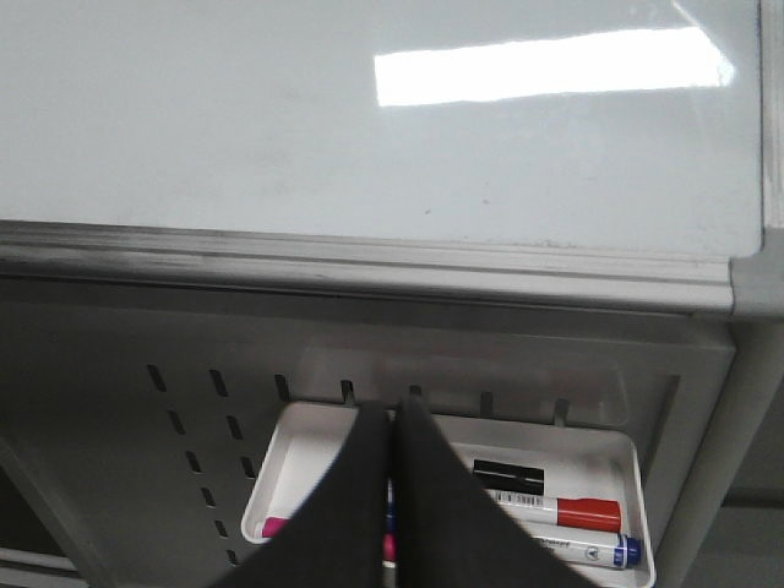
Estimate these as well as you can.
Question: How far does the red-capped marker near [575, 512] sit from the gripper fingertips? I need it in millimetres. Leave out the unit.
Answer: 239

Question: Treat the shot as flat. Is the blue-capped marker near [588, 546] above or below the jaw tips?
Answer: Below

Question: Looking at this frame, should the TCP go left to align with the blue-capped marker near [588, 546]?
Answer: No

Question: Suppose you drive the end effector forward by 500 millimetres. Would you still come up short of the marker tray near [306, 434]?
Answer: No

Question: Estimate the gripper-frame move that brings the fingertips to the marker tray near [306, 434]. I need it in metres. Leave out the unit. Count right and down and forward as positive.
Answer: (-0.051, 0.140, 0.205)

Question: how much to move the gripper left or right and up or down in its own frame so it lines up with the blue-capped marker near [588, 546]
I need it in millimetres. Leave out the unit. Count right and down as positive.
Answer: (98, 162)

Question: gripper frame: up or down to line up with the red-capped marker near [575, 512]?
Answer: down

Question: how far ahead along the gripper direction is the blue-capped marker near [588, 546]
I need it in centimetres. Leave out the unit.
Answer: 13.9

